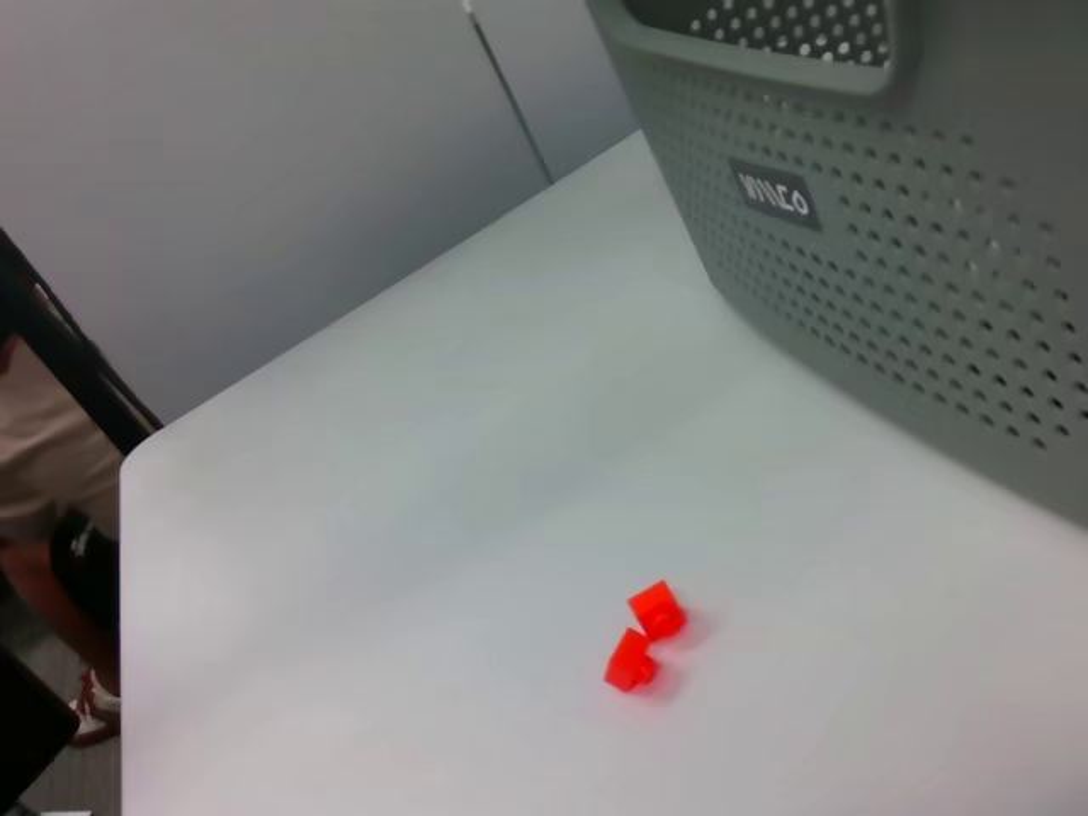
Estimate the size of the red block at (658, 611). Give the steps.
True span ≈ 1.8 cm
Edge pixels: (646, 590), (672, 635)
Span in the image = √((672 - 646)² + (635 - 590)²) = 52 px
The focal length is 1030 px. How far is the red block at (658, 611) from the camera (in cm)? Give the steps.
Distance = focal length × true span / span in the image = 1030 × 1.8 / 52 = 35.7 cm
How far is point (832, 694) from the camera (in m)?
0.323
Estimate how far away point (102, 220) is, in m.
0.796
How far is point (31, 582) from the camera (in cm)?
150.0
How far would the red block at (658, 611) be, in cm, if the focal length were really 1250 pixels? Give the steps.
Distance = focal length × true span / span in the image = 1250 × 1.8 / 52 = 43.3 cm
